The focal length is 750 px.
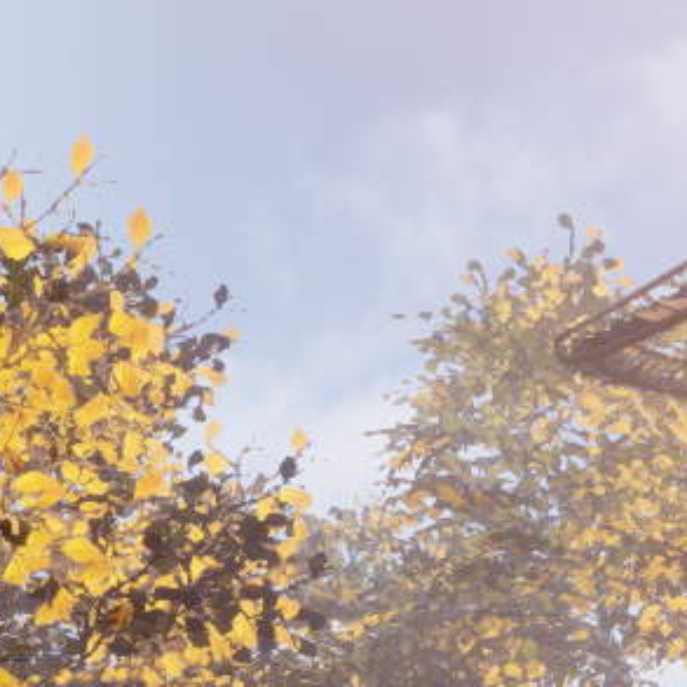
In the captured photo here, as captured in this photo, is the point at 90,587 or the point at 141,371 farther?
the point at 141,371

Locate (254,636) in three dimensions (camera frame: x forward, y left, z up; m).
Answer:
(25.76, 3.17, -10.54)

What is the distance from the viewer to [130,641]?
78.0ft

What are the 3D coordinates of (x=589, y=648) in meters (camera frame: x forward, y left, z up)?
(51.33, -17.23, -21.62)

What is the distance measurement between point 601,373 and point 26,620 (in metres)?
23.1

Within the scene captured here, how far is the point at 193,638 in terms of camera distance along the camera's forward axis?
80.3 feet

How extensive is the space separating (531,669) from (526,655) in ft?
26.3

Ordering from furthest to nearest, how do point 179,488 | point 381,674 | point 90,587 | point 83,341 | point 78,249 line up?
point 179,488, point 381,674, point 90,587, point 83,341, point 78,249

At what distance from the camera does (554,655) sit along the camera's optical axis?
49.6 meters

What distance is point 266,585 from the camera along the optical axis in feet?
85.1

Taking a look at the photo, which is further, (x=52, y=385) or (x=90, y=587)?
(x=90, y=587)

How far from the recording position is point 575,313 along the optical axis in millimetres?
54756

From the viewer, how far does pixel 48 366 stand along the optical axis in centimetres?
1060

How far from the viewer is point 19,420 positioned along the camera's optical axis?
11.1 m

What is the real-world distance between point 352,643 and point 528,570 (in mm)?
12606

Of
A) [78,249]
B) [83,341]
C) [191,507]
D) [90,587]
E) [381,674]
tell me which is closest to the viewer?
[78,249]

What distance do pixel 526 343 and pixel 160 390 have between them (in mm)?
24992

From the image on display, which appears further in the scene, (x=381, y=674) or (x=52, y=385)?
(x=381, y=674)

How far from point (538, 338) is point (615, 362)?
78.1 ft

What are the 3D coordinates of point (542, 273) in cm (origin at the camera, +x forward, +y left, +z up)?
(5262, -1367, 448)

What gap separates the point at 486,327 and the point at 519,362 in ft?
13.0

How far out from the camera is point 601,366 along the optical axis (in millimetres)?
27357

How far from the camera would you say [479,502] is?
40.2 meters
